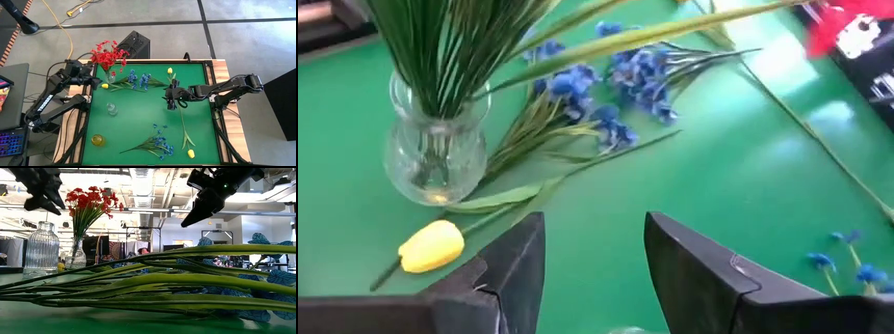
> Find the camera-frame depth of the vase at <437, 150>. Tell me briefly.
Somewhere near 8.3 inches.
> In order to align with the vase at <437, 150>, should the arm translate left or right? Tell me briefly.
Left, I think.
